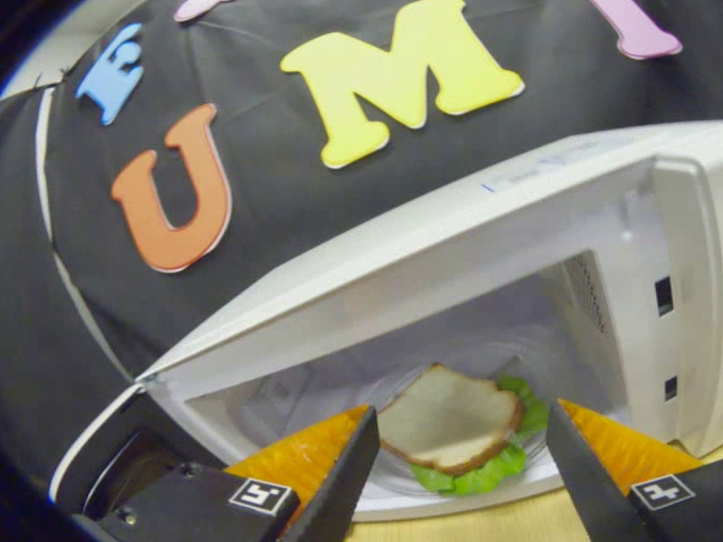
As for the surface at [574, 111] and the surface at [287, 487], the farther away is the surface at [574, 111].
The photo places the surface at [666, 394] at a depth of 134 millimetres.
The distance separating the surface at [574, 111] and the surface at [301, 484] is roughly 622 millimetres.
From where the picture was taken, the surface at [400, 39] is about 477 millimetres away.
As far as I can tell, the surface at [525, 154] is 464 millimetres from the camera.
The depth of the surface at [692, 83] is 312 millimetres.
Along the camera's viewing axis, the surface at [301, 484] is 85 millimetres out.
